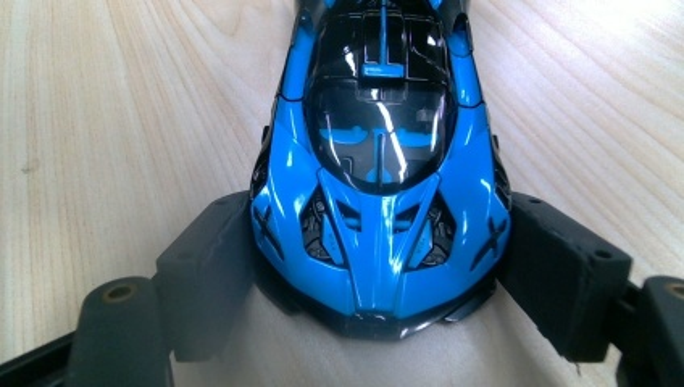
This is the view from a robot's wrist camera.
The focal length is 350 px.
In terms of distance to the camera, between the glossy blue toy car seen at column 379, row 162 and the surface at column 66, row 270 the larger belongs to the surface at column 66, row 270.
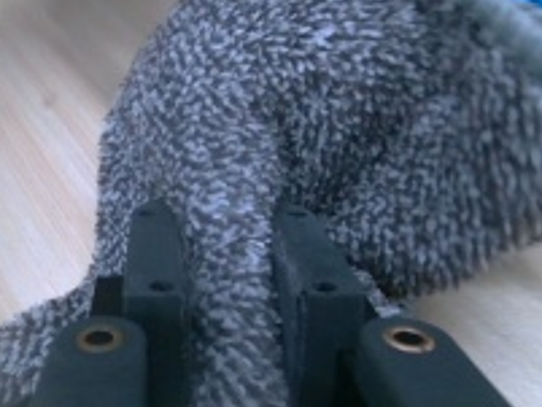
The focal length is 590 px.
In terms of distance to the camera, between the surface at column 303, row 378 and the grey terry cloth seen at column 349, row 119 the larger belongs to the grey terry cloth seen at column 349, row 119.
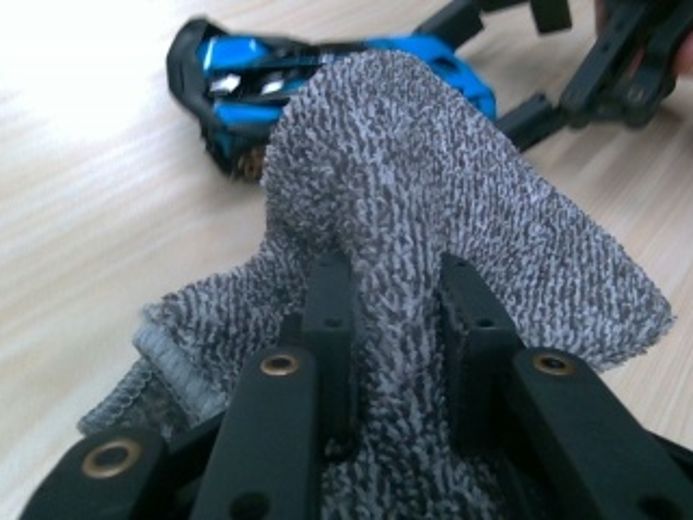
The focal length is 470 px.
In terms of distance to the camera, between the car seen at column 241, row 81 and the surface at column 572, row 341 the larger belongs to the car seen at column 241, row 81.
